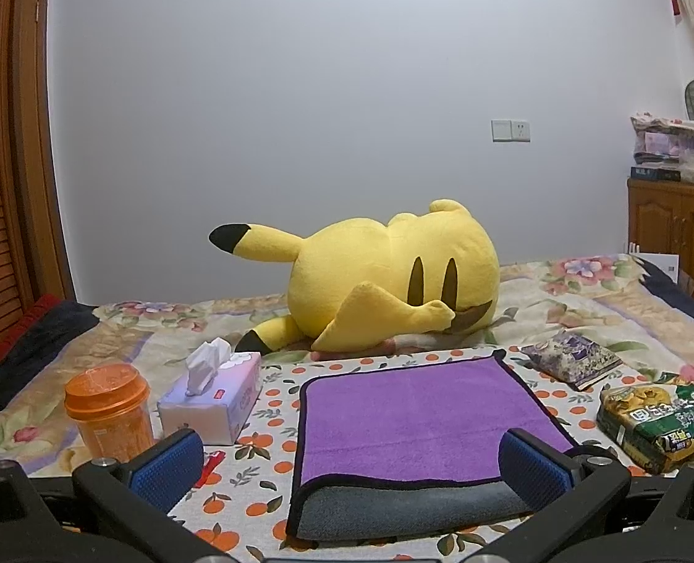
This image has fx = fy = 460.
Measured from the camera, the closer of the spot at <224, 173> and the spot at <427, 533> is the spot at <427, 533>.
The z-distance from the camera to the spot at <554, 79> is 1.73 meters.
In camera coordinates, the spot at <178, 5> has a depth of 1.62 meters.
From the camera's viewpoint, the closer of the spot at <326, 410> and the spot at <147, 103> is the spot at <326, 410>.
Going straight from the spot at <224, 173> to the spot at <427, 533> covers 1.70 meters.
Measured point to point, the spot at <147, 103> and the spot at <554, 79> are 1.73 meters apart.
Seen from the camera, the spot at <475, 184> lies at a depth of 1.84 meters.
